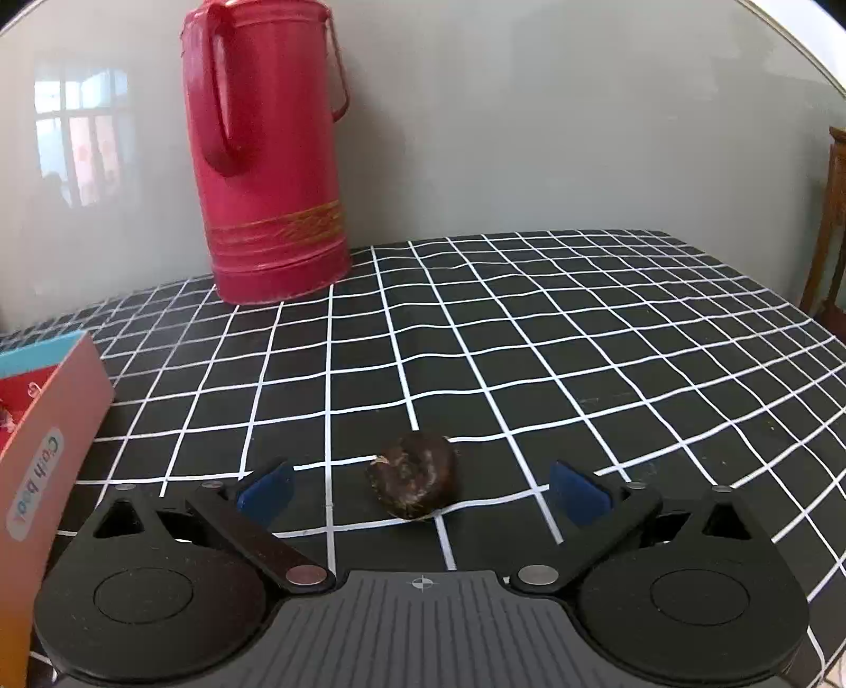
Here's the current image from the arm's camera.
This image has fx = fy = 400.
How do I get the dark brown fruit at x=412, y=479 to the location of the tall red thermos flask at x=254, y=58? Answer in camera directions: left/right, up/down, forward/back. In centimeters, please.
left: 12.9 cm; up: 28.7 cm; forward: 6.8 cm

Is the gripper opening of 8 cm too narrow to fit around the dark brown fruit at x=412, y=479?
no

